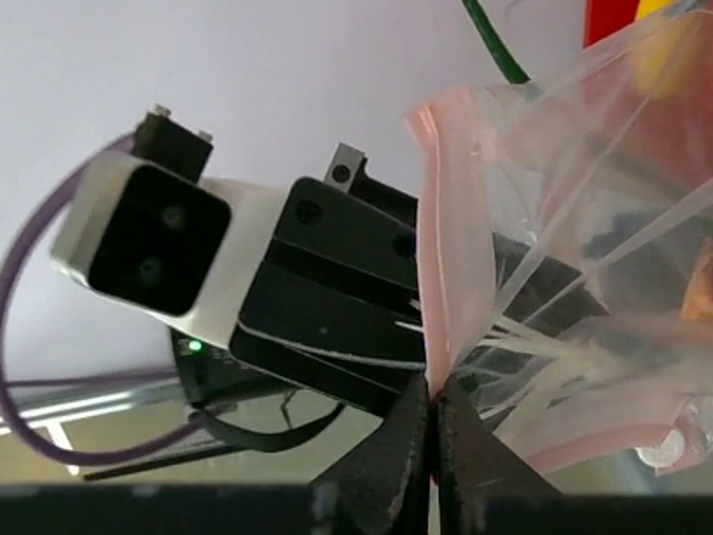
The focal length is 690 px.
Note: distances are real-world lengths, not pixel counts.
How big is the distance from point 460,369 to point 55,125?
23.43 inches

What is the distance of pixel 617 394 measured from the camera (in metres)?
0.174

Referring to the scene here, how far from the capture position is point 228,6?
0.631m

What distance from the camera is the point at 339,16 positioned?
2.142ft

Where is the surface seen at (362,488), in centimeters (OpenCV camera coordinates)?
(0.0, 2.5, 7.8)

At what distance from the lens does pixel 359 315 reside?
0.217m

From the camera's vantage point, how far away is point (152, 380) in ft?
2.503

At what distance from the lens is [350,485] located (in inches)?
3.10

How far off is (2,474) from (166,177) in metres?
0.707

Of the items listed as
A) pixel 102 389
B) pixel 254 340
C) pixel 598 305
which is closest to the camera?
pixel 598 305

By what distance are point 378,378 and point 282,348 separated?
0.033 meters

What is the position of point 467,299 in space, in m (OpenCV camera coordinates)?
(0.027, 0.007, 0.164)

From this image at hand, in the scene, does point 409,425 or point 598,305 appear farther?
point 598,305

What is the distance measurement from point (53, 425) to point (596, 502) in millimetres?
824

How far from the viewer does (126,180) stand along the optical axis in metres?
0.207

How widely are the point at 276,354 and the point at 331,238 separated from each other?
4.2 centimetres

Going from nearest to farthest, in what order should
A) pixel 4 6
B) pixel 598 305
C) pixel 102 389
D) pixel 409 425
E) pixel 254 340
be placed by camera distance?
pixel 409 425 → pixel 598 305 → pixel 254 340 → pixel 4 6 → pixel 102 389

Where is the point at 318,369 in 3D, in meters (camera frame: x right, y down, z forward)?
(-0.013, 0.032, 0.223)

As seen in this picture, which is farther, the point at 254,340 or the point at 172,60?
the point at 172,60

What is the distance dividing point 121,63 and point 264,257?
490 mm

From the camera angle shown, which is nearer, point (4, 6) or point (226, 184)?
point (226, 184)

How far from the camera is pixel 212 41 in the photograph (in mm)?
642

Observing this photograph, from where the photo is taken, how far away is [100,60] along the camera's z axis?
631 millimetres
